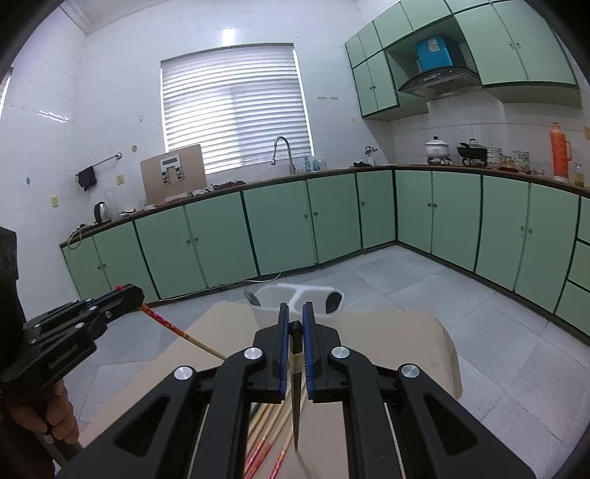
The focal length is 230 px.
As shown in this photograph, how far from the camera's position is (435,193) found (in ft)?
4.771

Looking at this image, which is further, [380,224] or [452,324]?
[380,224]

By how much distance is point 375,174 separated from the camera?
5.987 feet

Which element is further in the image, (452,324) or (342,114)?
(342,114)

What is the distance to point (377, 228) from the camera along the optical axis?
1.985m

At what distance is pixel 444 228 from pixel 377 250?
73.9 centimetres

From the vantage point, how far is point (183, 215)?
1.474 metres

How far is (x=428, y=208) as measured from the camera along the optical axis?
1.576 meters

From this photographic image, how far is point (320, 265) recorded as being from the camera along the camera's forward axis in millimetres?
1957

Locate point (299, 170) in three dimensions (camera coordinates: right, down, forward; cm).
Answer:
(4.5, -80.6, 215.7)

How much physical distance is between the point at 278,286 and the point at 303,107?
7.251ft

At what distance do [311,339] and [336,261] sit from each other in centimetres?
190.9

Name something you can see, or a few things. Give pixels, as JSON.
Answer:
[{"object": "dark chopstick", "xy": [295, 387]}, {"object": "white two-compartment holder", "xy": [299, 300]}]

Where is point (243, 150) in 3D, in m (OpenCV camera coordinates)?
(-0.481, -0.953, 1.962)

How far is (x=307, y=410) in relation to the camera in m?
0.271

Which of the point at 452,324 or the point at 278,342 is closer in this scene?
the point at 278,342

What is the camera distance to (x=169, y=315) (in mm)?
1452

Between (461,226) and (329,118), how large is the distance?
1.681 meters
